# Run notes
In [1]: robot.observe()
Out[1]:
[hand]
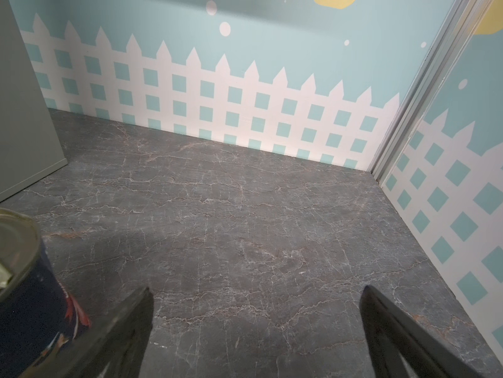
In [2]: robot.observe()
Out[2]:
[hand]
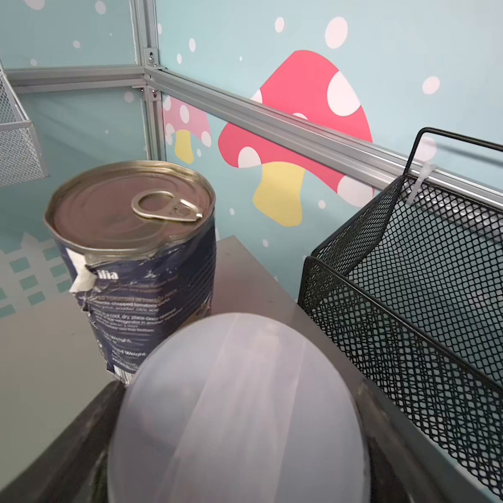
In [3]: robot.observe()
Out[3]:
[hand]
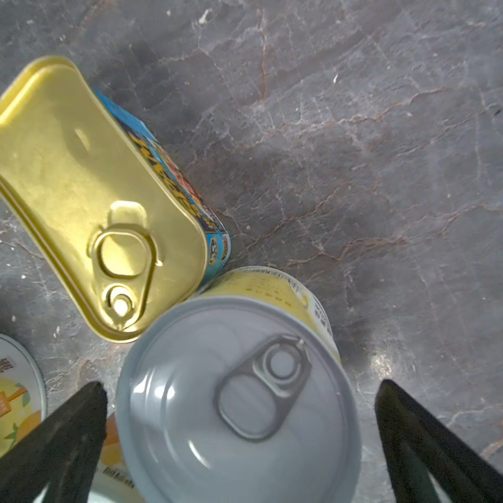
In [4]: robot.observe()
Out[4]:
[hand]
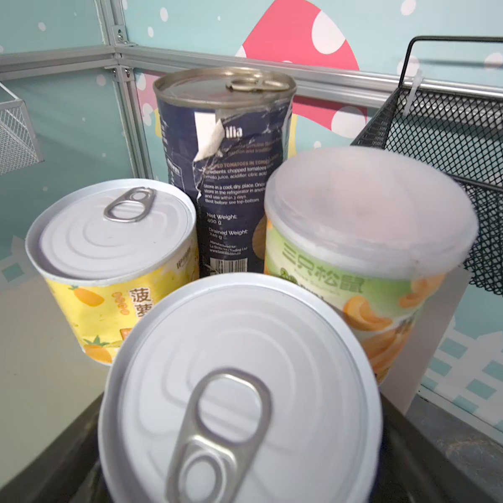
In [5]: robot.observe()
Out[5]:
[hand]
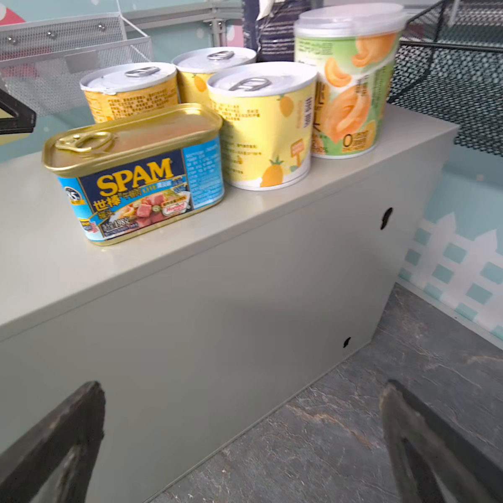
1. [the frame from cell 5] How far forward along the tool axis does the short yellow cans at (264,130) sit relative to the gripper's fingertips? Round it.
Roughly 13 cm.
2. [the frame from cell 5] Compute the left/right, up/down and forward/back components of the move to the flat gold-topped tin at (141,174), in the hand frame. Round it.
Should be 5 cm to the left, 5 cm up and 10 cm forward.
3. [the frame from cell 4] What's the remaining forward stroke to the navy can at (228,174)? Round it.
Roughly 8 cm.
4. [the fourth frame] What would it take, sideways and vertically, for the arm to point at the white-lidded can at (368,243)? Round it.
4 cm to the right and 5 cm up, then it's aligned.
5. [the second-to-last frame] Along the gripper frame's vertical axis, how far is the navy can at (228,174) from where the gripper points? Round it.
Move 5 cm up.
